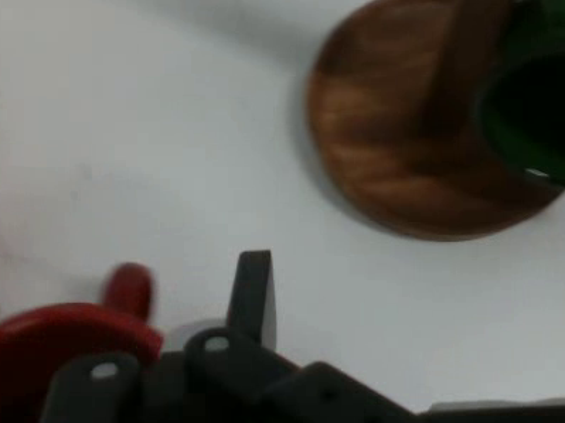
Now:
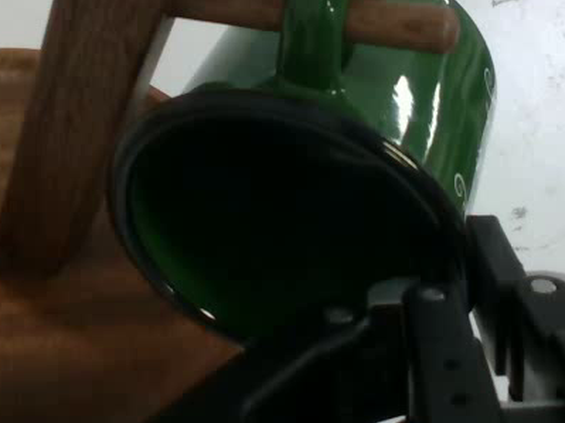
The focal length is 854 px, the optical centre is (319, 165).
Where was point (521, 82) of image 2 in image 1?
out of view
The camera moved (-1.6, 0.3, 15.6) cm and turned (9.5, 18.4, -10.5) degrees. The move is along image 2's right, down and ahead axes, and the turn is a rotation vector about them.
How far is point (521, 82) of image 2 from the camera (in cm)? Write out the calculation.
In image 1: out of view, so can't triangulate
Depth by eye ≈ 45.9 cm
